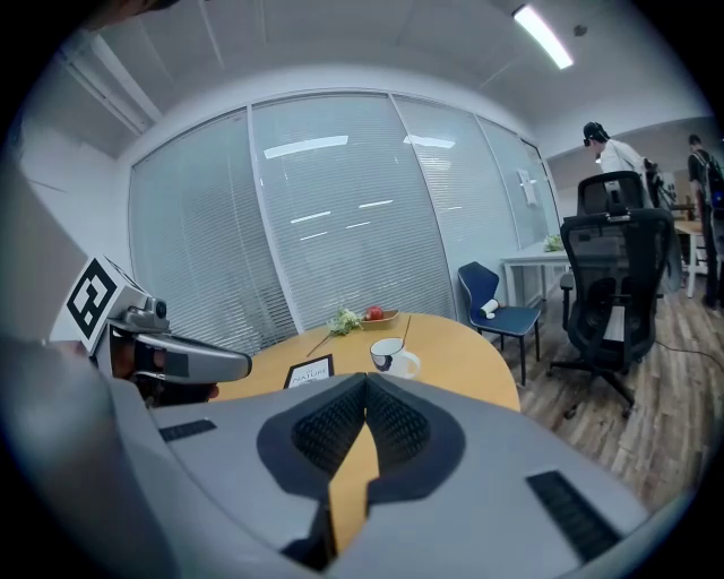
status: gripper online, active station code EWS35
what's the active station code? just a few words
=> EWS35
How far from the camera would you say the spot at pixel (x=450, y=228) is, in inches?
=> About 45.7 inches.
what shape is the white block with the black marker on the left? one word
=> cube
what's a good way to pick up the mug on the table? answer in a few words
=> grip it by the handle, keep it upright
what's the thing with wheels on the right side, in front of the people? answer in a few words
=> a black office chair
